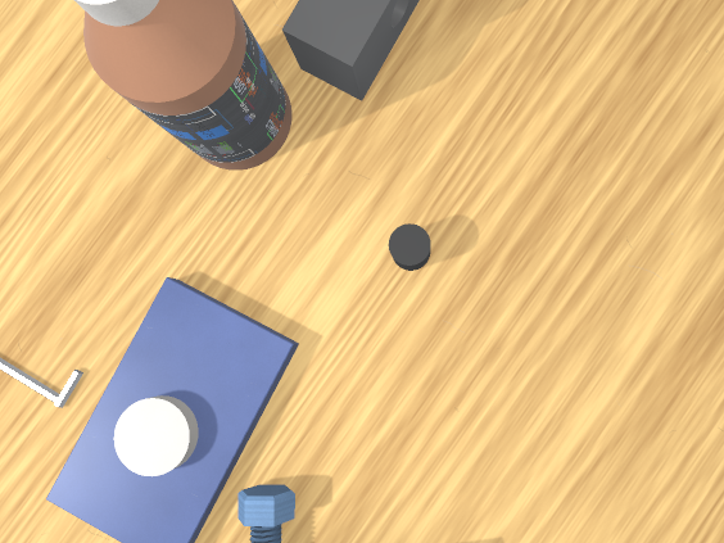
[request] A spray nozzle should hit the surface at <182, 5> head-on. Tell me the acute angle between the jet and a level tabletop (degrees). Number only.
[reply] 32
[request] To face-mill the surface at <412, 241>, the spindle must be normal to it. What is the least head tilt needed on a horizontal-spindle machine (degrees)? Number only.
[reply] 90
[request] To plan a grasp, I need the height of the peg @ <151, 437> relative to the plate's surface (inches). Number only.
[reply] 0.4
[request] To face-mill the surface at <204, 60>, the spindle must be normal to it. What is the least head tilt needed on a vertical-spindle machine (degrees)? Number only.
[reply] 57
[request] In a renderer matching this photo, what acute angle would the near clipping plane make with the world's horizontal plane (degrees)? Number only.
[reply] 9
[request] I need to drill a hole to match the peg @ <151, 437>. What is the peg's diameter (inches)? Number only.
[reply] 1.5
